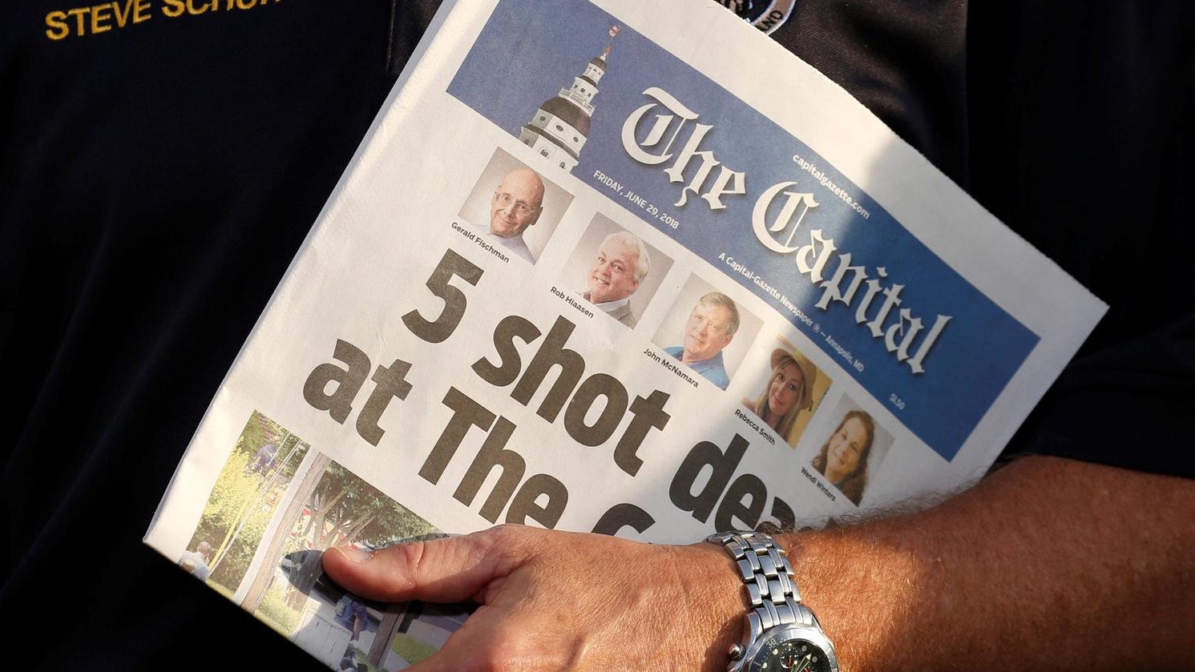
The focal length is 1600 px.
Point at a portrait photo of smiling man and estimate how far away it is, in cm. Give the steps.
Location: (708, 331)
Edges: (680, 292), (736, 368)
Size in pixels = sqrt((736 - 680)^2 + (368 - 292)^2) = 94 px
Physical size ≈ 3.8 cm
Depth = focal length * physical size / size in pixels = 1600 * 3.8 / 94 = 64.7 cm
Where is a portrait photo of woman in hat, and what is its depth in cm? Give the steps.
Location: (788, 392)
Edges: (780, 436), (797, 351)
Size in pixels = sqrt((797 - 780)^2 + (436 - 351)^2) = 87 px
Physical size ≈ 3.6 cm
Depth = focal length * physical size / size in pixels = 1600 * 3.6 / 87 = 66.2 cm
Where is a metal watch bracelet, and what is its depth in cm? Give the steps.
Location: (766, 581)
Edges: (739, 533), (791, 624)
Size in pixels = sqrt((791 - 739)^2 + (624 - 533)^2) = 105 px
Physical size ≈ 4.1 cm
Depth = focal length * physical size / size in pixels = 1600 * 4.1 / 105 = 62.5 cm
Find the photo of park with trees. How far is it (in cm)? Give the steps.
Location: (292, 545)
Edges: (228, 456), (415, 662)
Size in pixels = sqrt((415 - 228)^2 + (662 - 456)^2) = 278 px
Physical size ≈ 10.9 cm
Depth = focal length * physical size / size in pixels = 1600 * 10.9 / 278 = 62.7 cm
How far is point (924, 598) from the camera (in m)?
0.657
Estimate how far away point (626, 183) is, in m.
0.654
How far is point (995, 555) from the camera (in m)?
0.665
